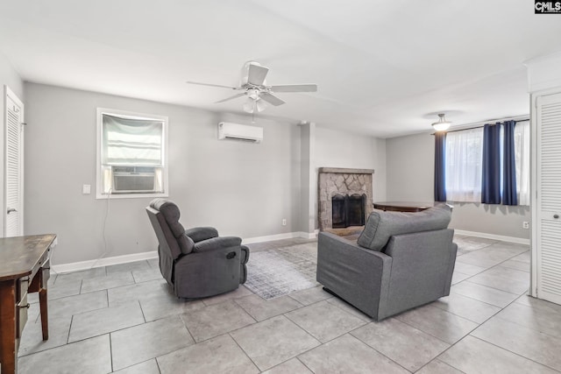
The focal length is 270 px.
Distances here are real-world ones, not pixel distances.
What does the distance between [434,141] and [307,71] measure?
4.76 m

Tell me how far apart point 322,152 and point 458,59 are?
11.8 feet

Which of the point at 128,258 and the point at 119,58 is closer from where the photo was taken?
the point at 119,58

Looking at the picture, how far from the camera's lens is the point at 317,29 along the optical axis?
85.8 inches

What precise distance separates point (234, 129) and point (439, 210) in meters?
3.36

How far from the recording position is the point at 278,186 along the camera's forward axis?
555 cm

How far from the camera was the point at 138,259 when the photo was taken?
404 cm

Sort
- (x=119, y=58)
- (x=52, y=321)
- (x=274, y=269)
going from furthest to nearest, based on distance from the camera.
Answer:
1. (x=274, y=269)
2. (x=119, y=58)
3. (x=52, y=321)

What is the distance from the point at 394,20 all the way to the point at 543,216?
96.5 inches

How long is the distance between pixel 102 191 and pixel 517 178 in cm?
716

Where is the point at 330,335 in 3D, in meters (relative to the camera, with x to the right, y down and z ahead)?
(0.39, 1.16, 2.07)

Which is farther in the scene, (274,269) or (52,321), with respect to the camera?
(274,269)

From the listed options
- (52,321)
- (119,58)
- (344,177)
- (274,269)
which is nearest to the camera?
(52,321)

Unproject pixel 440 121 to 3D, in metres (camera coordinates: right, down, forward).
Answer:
(3.01, -1.24, 5.00)

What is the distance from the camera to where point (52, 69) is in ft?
9.72

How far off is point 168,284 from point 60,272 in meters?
1.72

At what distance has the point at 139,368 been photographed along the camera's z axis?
1708 mm

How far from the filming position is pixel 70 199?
11.8 ft

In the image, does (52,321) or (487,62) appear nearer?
(52,321)

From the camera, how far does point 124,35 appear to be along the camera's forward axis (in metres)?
2.30

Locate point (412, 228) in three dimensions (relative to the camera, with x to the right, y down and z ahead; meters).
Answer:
(1.16, 0.36, 2.33)

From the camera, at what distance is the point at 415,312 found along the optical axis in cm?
245

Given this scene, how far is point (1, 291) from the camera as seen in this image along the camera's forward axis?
1.18 m
